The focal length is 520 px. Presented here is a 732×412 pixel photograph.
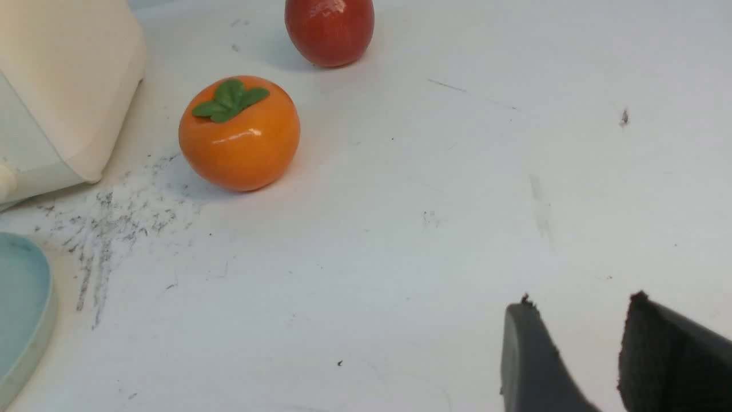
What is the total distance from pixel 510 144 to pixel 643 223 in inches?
3.99

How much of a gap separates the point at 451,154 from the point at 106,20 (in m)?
0.317

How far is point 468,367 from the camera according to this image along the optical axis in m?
0.245

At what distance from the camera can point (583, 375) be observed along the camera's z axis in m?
0.232

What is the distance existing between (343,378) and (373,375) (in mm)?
15

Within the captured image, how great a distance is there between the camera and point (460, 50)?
0.454 metres

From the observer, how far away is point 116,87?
1.413 feet

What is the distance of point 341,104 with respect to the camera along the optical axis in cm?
43.0

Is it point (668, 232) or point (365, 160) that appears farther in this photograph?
point (365, 160)

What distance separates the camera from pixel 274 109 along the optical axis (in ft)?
1.126

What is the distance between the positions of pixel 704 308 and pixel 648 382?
0.178m

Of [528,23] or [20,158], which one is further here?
[528,23]

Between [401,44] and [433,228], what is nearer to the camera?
[433,228]

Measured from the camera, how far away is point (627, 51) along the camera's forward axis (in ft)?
1.326

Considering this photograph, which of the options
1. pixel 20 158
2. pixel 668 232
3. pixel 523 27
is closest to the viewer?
pixel 668 232

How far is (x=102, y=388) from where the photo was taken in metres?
0.276

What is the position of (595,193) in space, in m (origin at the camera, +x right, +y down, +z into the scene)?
(0.129, -0.013, 0.306)

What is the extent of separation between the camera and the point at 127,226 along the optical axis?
0.369 m

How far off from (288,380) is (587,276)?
0.161 metres

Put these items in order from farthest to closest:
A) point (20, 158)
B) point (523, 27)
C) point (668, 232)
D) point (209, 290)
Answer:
point (523, 27) > point (20, 158) > point (209, 290) > point (668, 232)

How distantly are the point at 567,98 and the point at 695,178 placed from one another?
0.358ft

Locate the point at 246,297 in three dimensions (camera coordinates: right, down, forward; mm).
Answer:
(-75, 48, 300)

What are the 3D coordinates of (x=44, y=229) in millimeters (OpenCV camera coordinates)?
(-247, 10, 386)
